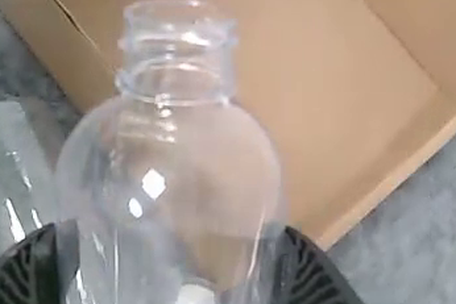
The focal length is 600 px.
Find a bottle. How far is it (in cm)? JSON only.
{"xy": [168, 174], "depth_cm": 12.2}
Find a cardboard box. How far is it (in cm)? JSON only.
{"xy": [376, 45], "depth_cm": 28.1}
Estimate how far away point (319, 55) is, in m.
0.272
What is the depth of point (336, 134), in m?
0.259
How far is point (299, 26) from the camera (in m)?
0.275
